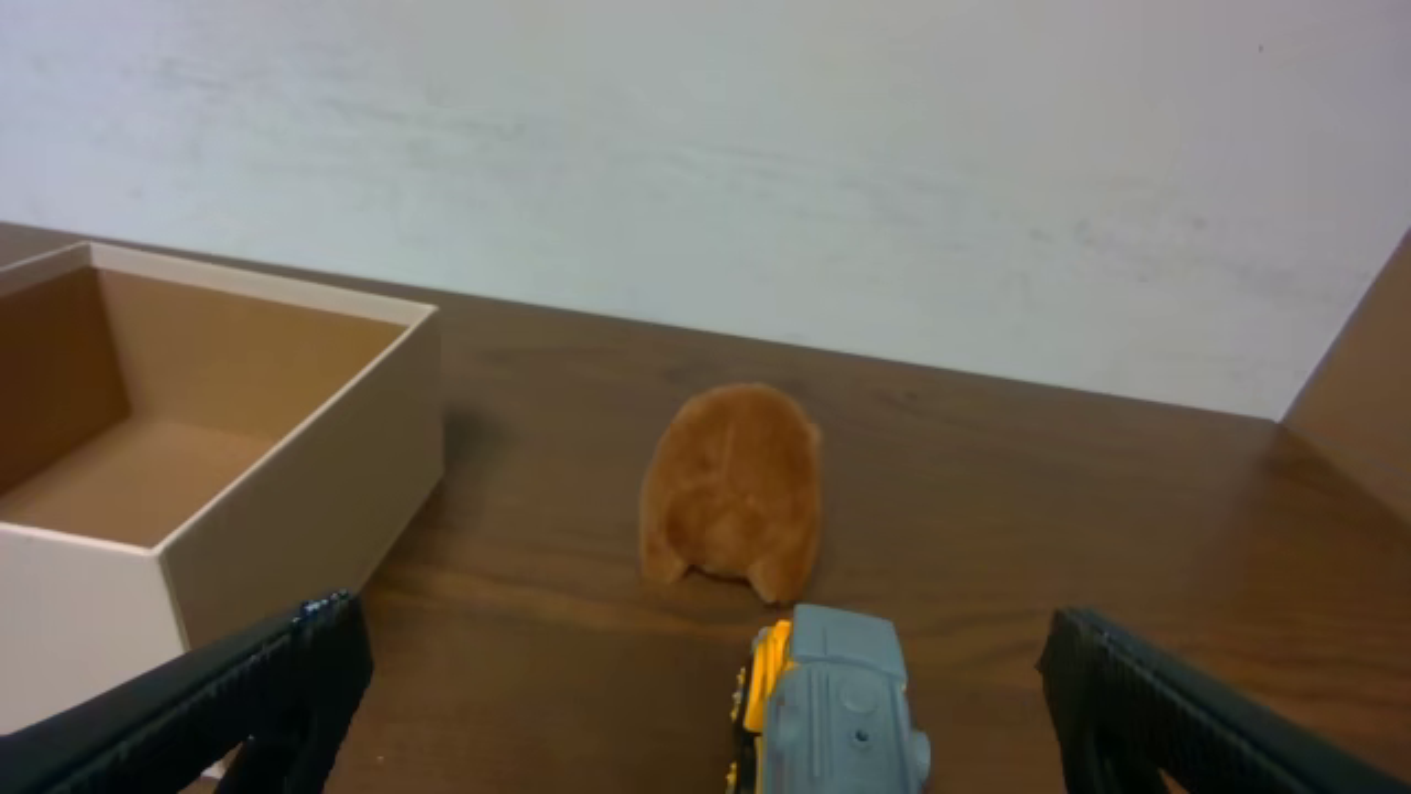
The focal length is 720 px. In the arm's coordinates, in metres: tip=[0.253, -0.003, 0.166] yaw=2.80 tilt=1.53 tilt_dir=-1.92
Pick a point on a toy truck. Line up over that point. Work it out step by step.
Toy truck: pixel (830, 739)
Where the gripper would land: below the picture
Offset right in the picture ≈ 0.050 m
Offset up in the picture ≈ 0.075 m
Picture right, in the arm's axes = (cos(yaw), sin(yaw)) = (cos(2.80), sin(2.80)) = (-0.942, 0.335)
Picture up, in the arm's axes = (-sin(yaw), cos(yaw)) = (-0.335, -0.942)
Move = offset right × picture right + offset up × picture up = 0.050 × (-0.942, 0.335) + 0.075 × (-0.335, -0.942) = (-0.072, -0.054) m
Goal = tip + move = (0.253, -0.003) + (-0.072, -0.054) = (0.181, -0.057) m
Distance to move = √((-0.072)² + (-0.054)²) = 0.090 m
Lined up before the move (within 0.02 m)? 0.090 ≥ 0.02, so no
